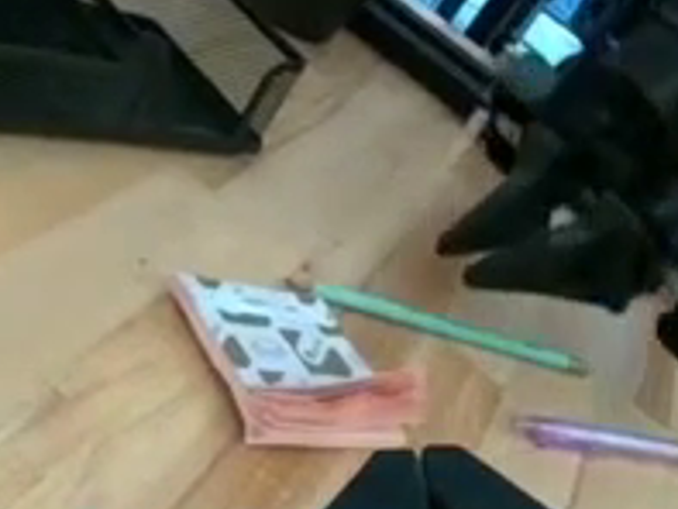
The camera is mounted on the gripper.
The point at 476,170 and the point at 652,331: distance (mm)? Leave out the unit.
146

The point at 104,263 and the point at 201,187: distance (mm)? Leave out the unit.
94

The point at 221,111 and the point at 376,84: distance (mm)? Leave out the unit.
208

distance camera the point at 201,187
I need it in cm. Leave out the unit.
48.4

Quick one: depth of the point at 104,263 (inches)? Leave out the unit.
15.7

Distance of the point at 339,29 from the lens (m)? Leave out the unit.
0.714

